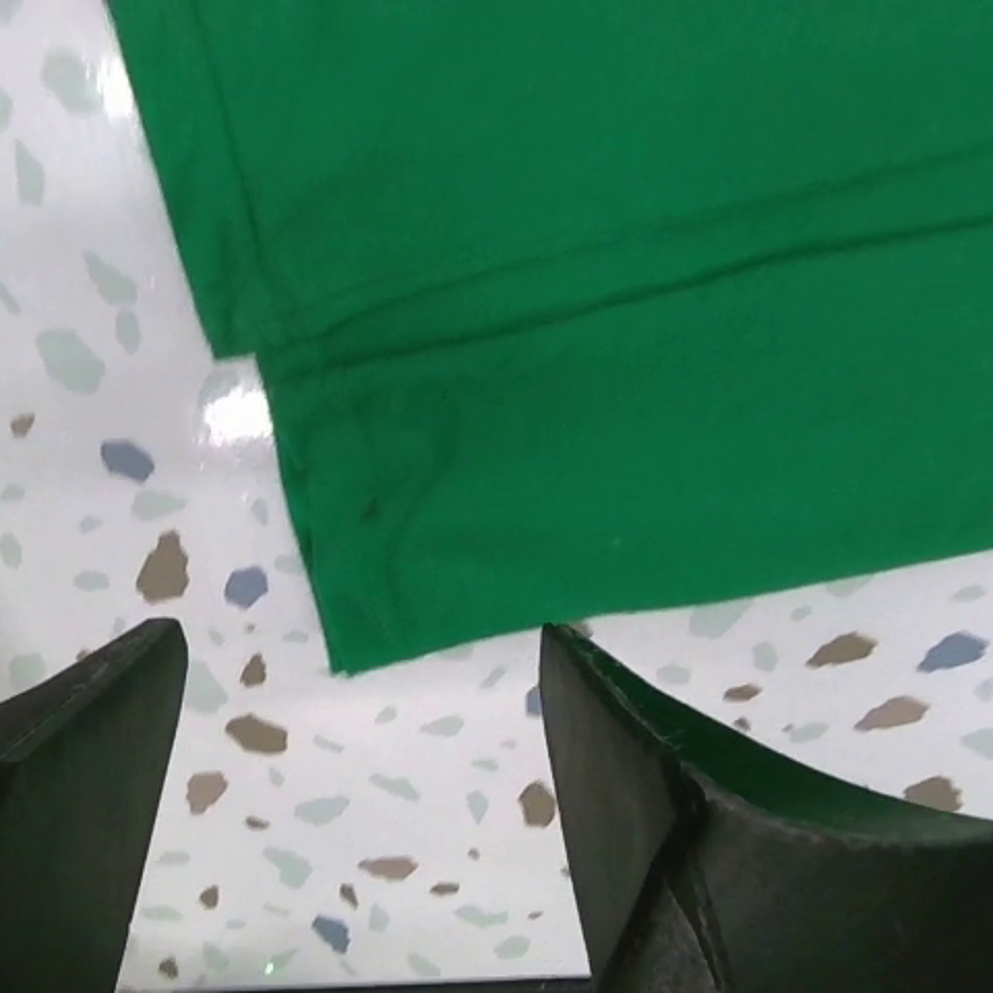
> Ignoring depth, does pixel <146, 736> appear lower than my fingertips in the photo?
Yes.
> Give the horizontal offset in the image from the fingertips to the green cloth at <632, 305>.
Right 6.6 cm.
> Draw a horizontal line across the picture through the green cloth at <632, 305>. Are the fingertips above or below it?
Below.
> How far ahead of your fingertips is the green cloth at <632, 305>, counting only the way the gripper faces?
9.0 cm.
